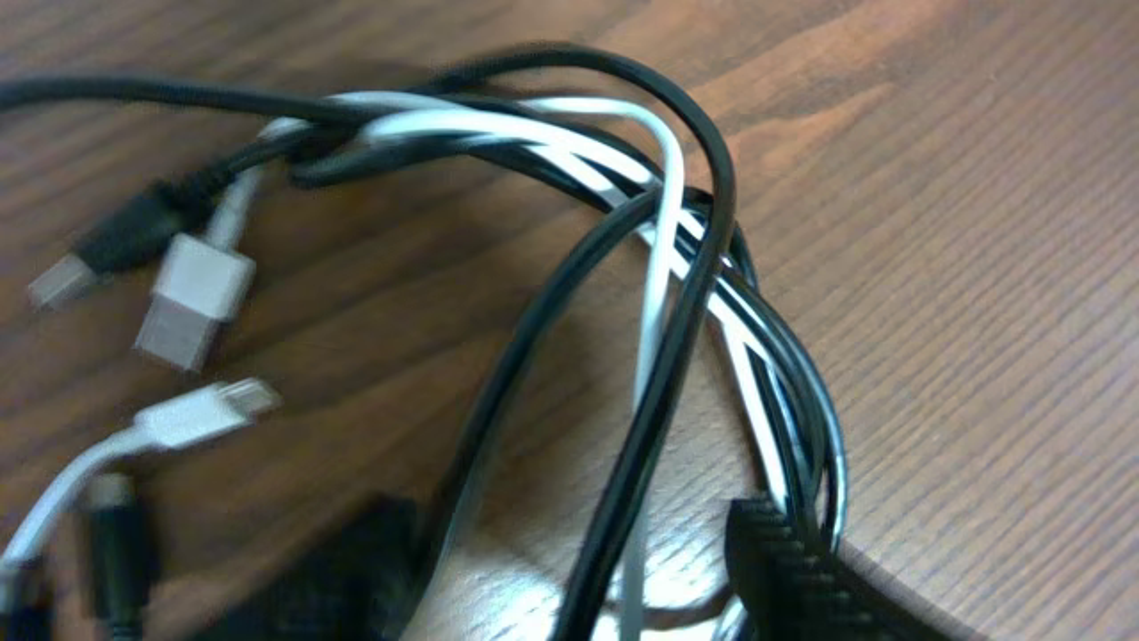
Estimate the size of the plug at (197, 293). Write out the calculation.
Real size ≈ 2.6 cm
Edge pixels: (169, 361), (216, 248)
Size in the image = √((216 − 169)² + (361 − 248)²) = 122 px
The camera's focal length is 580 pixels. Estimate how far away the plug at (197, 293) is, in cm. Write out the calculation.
Depth = focal length × real size / size in the image = 580 × 2.6 / 122 = 12.4 cm
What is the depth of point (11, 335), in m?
0.117
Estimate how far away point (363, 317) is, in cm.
12.7
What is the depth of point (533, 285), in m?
0.132
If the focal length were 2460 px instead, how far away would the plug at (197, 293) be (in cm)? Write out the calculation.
Depth = focal length × real size / size in the image = 2460 × 2.6 / 122 = 52.4 cm
